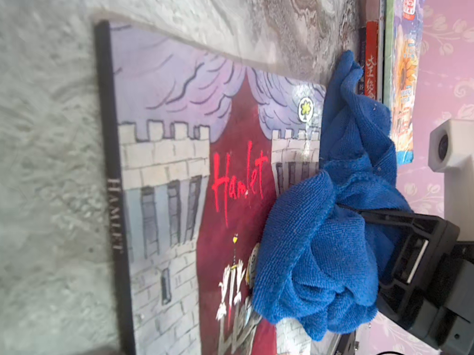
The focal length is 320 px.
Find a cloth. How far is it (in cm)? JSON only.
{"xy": [323, 258], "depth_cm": 16.8}
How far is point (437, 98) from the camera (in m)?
0.553
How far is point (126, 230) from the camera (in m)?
0.094
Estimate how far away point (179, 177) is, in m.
0.112
